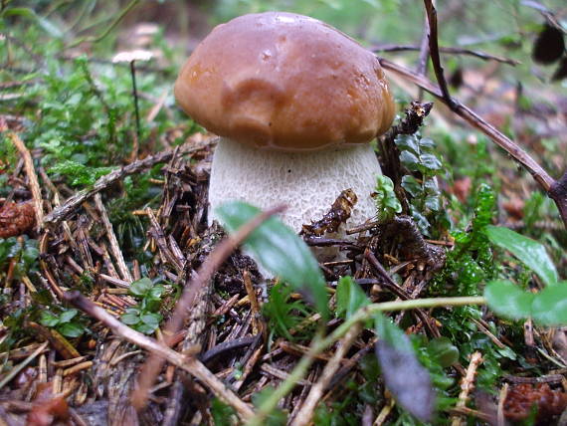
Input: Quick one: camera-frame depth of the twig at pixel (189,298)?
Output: 5.4 inches.
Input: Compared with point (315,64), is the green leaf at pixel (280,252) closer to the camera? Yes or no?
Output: Yes.
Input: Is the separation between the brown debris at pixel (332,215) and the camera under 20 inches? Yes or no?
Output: Yes.
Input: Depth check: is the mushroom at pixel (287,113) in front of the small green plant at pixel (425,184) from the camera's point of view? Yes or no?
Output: Yes.
